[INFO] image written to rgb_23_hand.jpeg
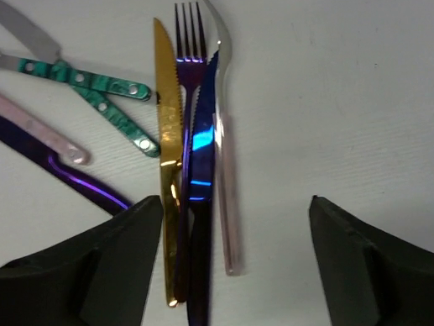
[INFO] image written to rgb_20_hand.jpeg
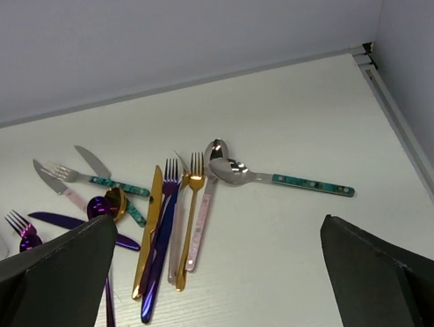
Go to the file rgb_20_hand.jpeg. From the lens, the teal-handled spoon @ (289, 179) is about 50.2 centimetres away.
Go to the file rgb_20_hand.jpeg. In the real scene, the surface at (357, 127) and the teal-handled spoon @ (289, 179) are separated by 14.6 centimetres, point to point.
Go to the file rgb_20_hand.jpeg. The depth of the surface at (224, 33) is 62.1 centimetres.
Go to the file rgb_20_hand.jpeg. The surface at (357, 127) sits 54.4 centimetres from the camera.
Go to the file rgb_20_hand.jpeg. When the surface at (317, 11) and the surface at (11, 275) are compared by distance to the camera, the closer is the surface at (11, 275).
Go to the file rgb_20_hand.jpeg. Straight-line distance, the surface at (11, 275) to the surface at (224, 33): 60.2 centimetres.
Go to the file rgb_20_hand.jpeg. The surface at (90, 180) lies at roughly 56.3 centimetres from the camera.
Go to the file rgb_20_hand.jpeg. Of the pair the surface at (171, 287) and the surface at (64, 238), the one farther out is the surface at (171, 287).
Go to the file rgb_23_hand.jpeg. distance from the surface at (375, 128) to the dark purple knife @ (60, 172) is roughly 23.7 centimetres
